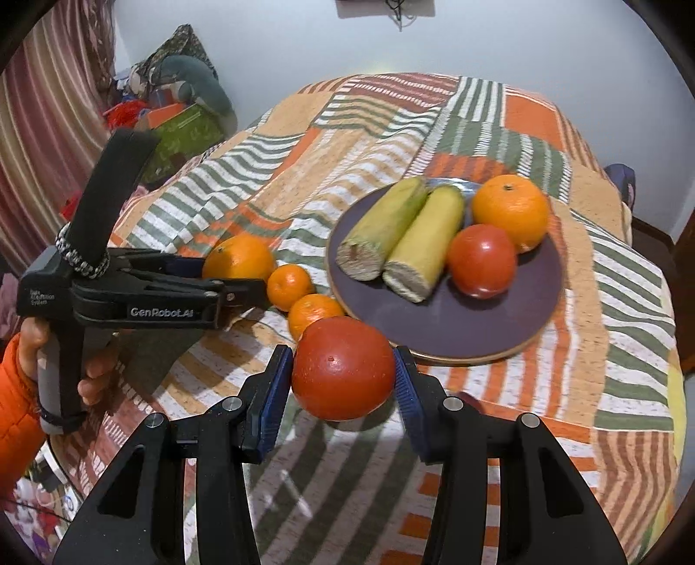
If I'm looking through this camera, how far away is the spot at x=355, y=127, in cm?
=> It's about 34.5 cm away.
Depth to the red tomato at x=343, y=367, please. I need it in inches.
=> Maybe 3.9 in.
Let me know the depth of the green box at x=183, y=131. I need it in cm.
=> 106.3 cm or so.
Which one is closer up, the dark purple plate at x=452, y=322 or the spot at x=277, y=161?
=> The dark purple plate at x=452, y=322 is nearer.
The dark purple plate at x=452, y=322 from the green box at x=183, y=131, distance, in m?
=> Roughly 1.533 m in a straight line.
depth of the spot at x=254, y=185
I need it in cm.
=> It's about 33.7 cm away.
